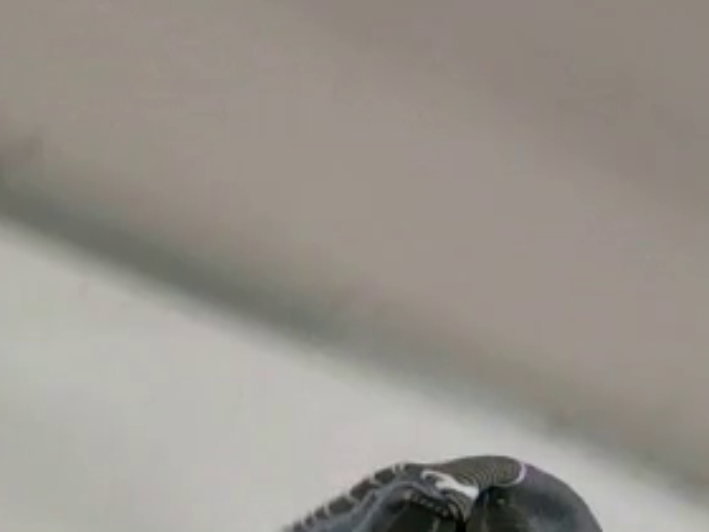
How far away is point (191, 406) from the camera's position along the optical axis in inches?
25.69

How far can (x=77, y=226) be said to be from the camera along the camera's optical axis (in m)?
0.717

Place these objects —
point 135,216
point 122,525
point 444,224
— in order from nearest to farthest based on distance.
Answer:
1. point 122,525
2. point 444,224
3. point 135,216

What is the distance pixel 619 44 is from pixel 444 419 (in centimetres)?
30.1

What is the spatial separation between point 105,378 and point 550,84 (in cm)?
32.8

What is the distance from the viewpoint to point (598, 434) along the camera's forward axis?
76.6cm

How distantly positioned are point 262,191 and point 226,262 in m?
0.073

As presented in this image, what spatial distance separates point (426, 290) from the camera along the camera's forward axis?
2.303 feet

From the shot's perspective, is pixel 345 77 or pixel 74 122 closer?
pixel 345 77

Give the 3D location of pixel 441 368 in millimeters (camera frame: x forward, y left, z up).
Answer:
(749, -67, -78)

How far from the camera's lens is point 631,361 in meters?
0.706

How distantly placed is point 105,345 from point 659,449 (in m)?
0.425

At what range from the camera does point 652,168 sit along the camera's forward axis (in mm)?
598

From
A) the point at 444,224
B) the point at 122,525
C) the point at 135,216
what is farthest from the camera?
the point at 135,216

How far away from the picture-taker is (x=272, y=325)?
0.724 m

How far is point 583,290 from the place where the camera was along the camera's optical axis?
67.2 cm

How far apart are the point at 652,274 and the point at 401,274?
17.2cm

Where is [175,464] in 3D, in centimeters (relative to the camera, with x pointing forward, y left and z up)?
(62.0, 10.8, -12.3)

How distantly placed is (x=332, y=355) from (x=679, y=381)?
10.12 inches

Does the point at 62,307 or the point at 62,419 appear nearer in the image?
the point at 62,419

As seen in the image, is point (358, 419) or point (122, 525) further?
point (358, 419)

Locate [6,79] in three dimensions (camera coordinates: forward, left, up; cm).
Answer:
(66.0, 20.9, 11.1)

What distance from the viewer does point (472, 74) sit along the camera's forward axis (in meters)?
0.584
